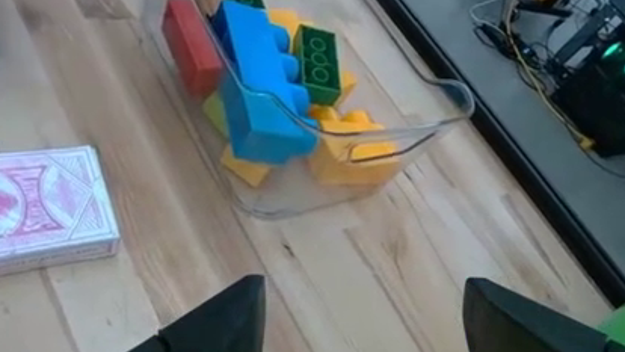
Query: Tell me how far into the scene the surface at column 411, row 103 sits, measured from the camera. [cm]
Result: 52.3
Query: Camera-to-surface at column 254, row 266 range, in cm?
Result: 32.5
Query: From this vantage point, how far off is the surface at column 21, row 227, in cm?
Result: 25.7
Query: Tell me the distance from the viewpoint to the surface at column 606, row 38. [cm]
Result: 269.3
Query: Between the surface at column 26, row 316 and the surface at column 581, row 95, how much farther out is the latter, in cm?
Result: 250.2
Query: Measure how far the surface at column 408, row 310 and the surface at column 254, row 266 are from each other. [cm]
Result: 12.1
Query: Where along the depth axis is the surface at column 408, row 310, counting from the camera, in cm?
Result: 35.8
